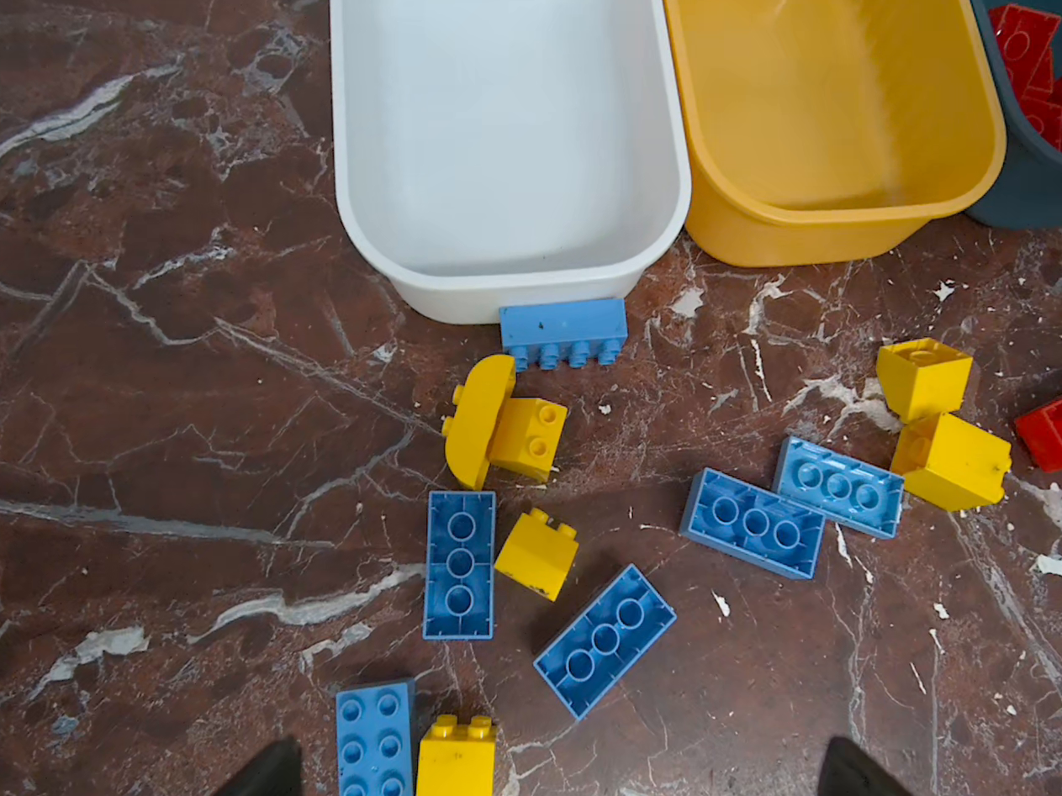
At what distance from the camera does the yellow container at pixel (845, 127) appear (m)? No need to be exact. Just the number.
0.35

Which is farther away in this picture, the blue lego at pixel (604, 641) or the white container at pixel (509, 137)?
white container

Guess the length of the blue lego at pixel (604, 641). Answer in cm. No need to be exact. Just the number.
7

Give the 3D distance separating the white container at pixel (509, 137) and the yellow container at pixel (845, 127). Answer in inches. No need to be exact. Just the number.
8

